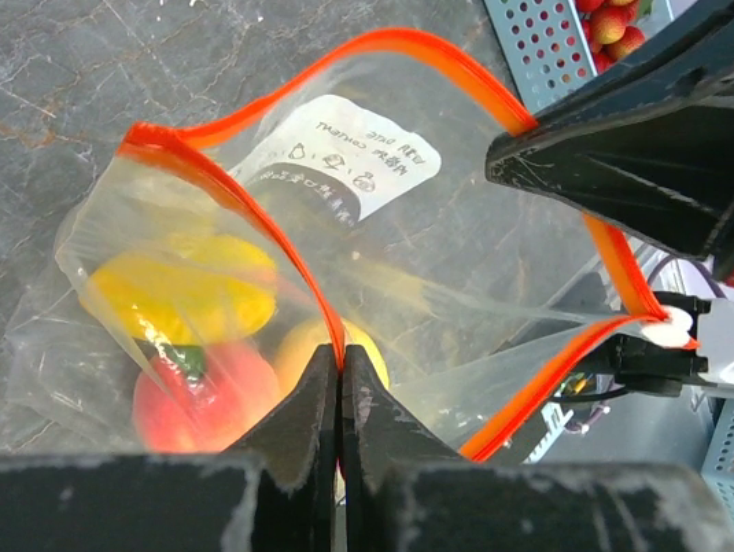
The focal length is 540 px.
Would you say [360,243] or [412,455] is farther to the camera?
[360,243]

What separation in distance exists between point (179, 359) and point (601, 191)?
22.5 cm

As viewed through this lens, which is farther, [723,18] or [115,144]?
[115,144]

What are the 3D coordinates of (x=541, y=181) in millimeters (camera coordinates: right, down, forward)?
(62, -33, 193)

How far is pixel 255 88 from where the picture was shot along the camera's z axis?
0.361 metres

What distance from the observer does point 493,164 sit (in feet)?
0.645

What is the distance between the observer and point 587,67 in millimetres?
488

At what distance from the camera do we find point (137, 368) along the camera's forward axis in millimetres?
297

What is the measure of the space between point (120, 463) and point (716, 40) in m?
0.165

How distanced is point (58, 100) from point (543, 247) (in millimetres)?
457

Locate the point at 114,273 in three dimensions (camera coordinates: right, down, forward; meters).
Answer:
(-0.138, -0.001, 0.287)

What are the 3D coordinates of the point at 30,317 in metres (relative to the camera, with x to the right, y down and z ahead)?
(-0.175, 0.022, 0.270)

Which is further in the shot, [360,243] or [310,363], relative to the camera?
[360,243]

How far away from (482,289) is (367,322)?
5.43 inches

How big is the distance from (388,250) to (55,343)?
24.7 cm

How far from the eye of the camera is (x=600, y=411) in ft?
2.020

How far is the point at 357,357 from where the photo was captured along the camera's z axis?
5.14 inches

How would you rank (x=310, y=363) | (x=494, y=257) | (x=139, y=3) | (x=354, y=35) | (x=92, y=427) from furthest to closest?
(x=494, y=257) > (x=354, y=35) > (x=139, y=3) > (x=92, y=427) > (x=310, y=363)

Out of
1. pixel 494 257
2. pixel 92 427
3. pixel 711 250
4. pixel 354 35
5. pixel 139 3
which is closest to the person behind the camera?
pixel 711 250

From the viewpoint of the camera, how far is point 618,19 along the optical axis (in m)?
0.546

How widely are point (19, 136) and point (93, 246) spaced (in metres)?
0.066

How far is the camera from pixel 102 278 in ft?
0.930

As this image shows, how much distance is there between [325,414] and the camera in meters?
0.095
